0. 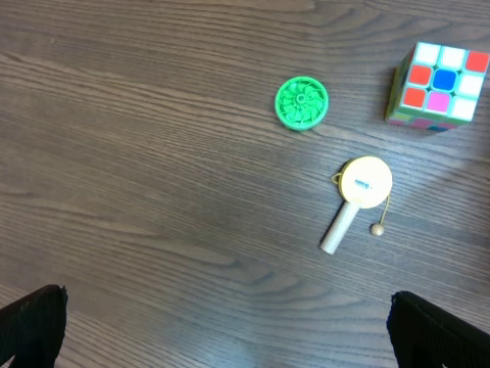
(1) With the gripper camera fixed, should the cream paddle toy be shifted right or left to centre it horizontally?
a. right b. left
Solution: b. left
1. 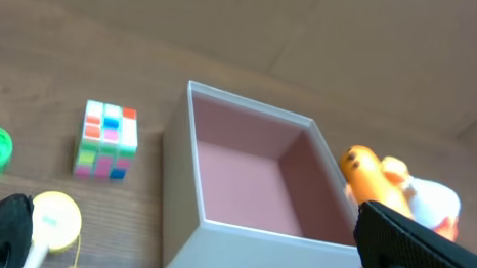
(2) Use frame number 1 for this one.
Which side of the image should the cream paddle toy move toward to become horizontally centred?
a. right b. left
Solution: a. right
